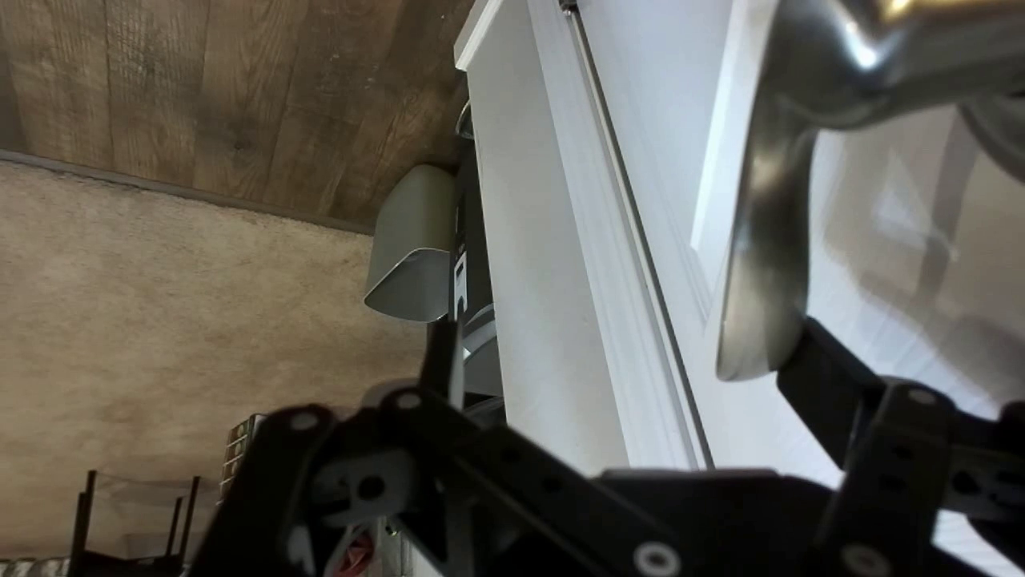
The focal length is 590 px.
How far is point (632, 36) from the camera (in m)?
0.613
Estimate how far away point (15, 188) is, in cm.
129.0
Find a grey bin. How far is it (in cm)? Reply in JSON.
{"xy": [411, 269], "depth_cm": 123.8}
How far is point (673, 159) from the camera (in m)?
0.523
